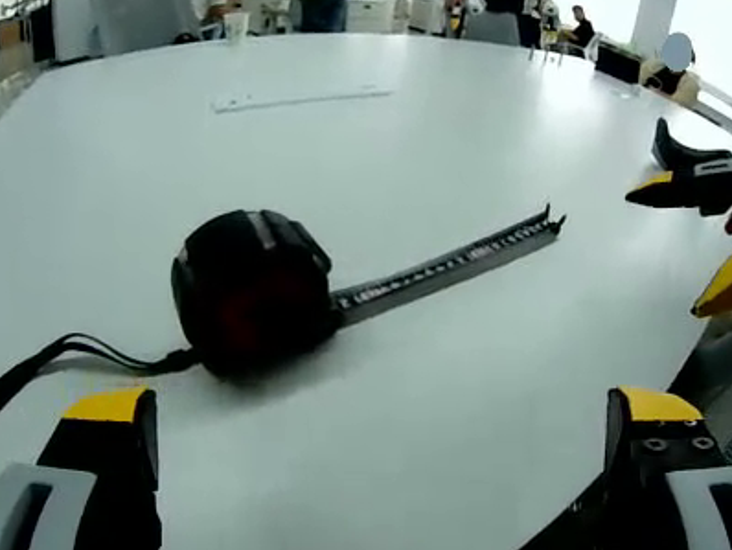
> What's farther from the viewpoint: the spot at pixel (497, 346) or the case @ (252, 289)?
The spot at pixel (497, 346) is the farther one.
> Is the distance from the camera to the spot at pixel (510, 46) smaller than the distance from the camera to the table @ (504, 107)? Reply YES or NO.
NO
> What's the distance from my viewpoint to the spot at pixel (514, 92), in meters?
Its depth is about 0.74 m.
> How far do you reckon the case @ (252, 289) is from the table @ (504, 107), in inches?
I'd say 26 in.
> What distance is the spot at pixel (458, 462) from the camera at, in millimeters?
The depth is 194 mm.
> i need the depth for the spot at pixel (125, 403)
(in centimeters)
It's about 9 cm away.
